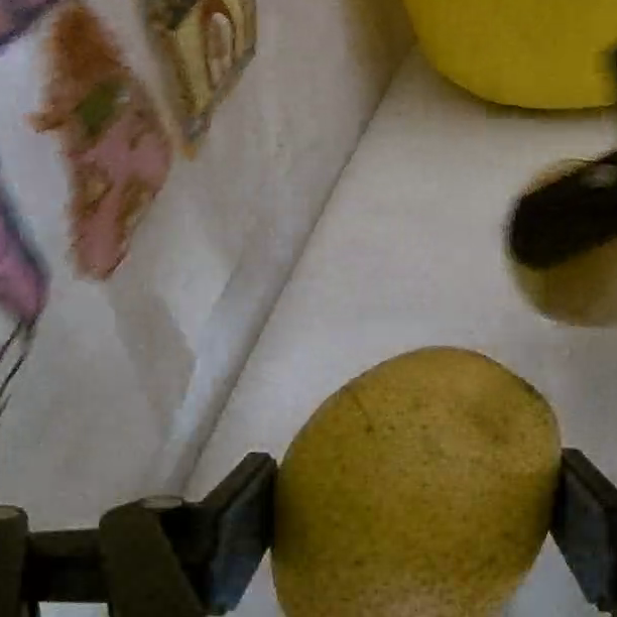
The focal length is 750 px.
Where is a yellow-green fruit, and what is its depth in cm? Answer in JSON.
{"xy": [418, 480], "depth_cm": 12.2}
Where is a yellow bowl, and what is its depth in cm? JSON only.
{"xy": [525, 34], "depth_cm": 32.0}
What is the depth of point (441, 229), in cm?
30.2
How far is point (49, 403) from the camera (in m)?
0.14
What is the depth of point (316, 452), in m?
0.13
